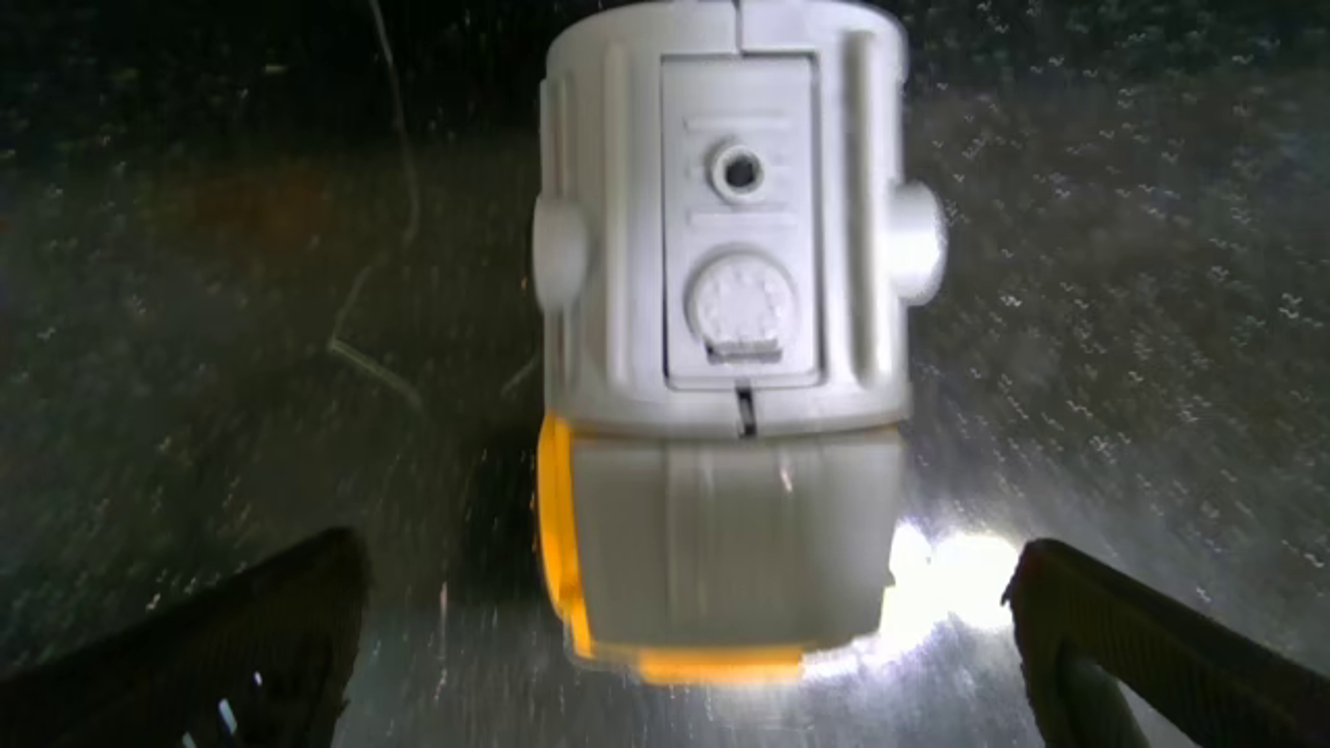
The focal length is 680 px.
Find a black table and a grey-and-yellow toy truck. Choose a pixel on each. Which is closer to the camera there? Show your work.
Black table: at (1164, 312), depth: about 14.4 cm
Grey-and-yellow toy truck: at (722, 333), depth: about 7.3 cm
Comparison: 7.3 < 14.4
Closer to the camera: grey-and-yellow toy truck
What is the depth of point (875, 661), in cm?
14.5
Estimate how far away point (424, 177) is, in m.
0.141
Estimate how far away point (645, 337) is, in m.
0.074
